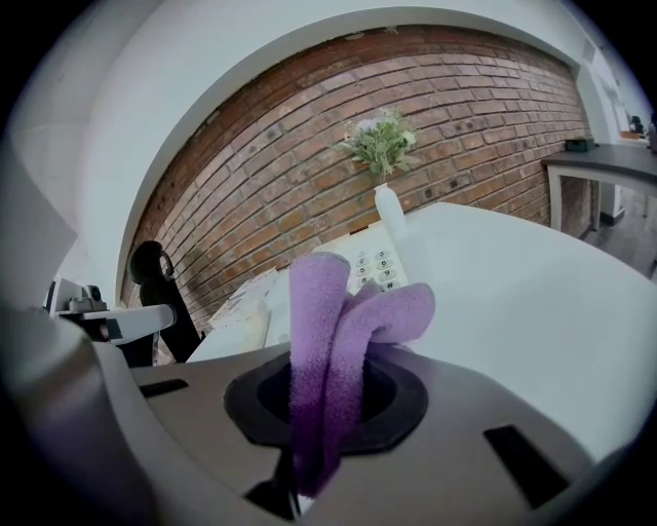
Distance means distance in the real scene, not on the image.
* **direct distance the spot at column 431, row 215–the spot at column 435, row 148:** 26 centimeters
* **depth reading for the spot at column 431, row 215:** 38 centimeters
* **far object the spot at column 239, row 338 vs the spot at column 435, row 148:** The spot at column 435, row 148
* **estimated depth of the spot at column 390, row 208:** 38 centimeters
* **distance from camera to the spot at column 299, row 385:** 6 centimeters
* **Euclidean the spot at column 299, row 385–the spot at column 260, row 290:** 42 centimeters
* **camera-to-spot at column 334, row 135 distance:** 41 centimeters
